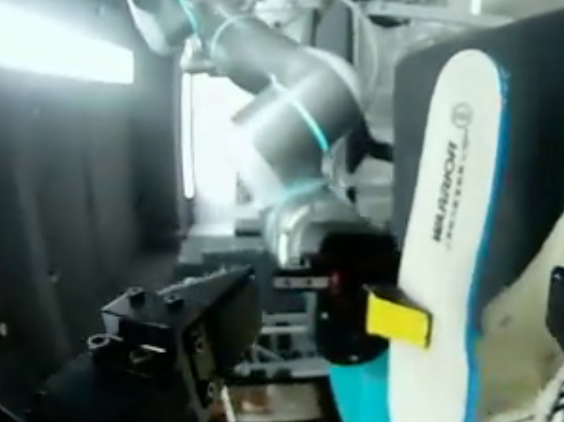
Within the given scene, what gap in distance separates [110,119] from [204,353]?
15.597ft

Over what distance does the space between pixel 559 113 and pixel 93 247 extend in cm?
448.3

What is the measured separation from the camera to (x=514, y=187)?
0.351 metres

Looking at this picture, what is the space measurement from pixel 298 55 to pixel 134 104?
4927 millimetres

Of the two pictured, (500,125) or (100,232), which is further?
(100,232)

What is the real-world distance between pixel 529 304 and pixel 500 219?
0.584ft

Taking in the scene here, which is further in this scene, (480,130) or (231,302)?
(480,130)

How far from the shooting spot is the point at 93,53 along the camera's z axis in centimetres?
258.6

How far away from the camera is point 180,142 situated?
490.5 cm

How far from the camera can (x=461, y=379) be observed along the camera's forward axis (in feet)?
0.528

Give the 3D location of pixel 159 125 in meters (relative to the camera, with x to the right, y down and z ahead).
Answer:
(-1.628, -1.016, 4.939)

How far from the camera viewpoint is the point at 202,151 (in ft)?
15.880

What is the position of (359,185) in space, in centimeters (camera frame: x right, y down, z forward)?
(28.5, -9.3, 145.0)

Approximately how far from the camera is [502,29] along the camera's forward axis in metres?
0.340

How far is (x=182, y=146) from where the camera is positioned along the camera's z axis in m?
4.880

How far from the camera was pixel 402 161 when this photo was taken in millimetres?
715

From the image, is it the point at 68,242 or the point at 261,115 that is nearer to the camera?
the point at 261,115

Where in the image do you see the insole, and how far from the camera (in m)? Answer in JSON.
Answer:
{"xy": [438, 242], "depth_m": 0.187}
